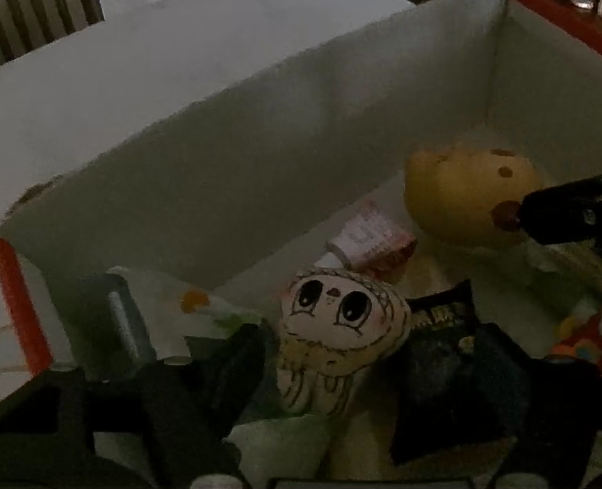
(1) Compared with the doll at x=337, y=328, is the point at x=234, y=215 closer to the camera?
Solution: No.
(2) How far does the camera sit from the point at x=578, y=104? In inches, please.
Solution: Roughly 10 inches.
(3) Estimate how far from the lens the point at x=154, y=257 is. In inches, please.
Solution: The depth is 9 inches.
(4) What's the camera depth reading for the point at x=208, y=284? In inches, please.
Solution: Estimated at 10 inches.
(5) From where the camera sits, does the point at x=503, y=108 lie nearer than the point at x=319, y=28?
Solution: Yes.
